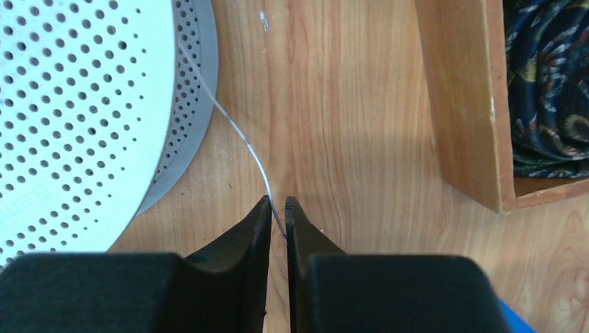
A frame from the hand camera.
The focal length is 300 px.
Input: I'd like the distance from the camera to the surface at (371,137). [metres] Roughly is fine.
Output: Estimated at 0.16m.
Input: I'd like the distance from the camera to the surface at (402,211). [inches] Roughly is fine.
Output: Somewhere near 7in.
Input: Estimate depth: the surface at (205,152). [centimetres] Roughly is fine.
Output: 16cm.
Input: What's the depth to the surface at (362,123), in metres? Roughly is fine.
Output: 0.16m from the camera.
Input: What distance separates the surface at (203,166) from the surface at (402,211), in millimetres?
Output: Best guess: 115mm.
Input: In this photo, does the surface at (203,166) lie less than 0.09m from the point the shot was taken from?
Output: nope
